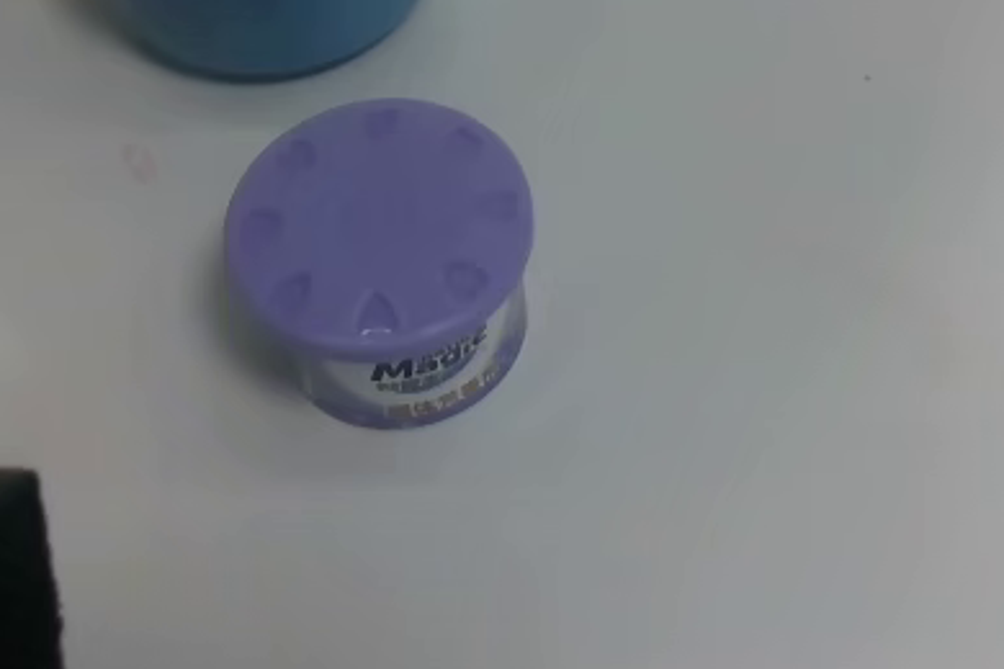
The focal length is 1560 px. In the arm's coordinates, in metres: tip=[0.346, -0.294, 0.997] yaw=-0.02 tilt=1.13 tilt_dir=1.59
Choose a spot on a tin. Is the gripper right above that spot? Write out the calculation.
Tin: at (382, 258)
Going straight down, the gripper lands: below the picture
Error right in the picture ~ -0.066 m
Error up in the picture ~ 0.186 m
Picture right, in the arm's axes = (cos(yaw), sin(yaw)) = (cos(-0.02), sin(-0.02)) = (1.000, -0.020)
Picture up, in the arm's axes = (-sin(yaw), cos(yaw)) = (0.020, 1.000)
Move = error right * picture right + error up * picture up = -0.066 * (1.000, -0.020) + 0.186 * (0.020, 1.000) = (-0.062, 0.187) m
Target = tip + move = (0.346, -0.294) + (-0.062, 0.187) = (0.284, -0.107) m
Length of the move = sqrt((-0.062)**2 + 0.187**2) = 0.197 m
Lined up (within 0.02 m)? 0.197 >= 0.02, so no
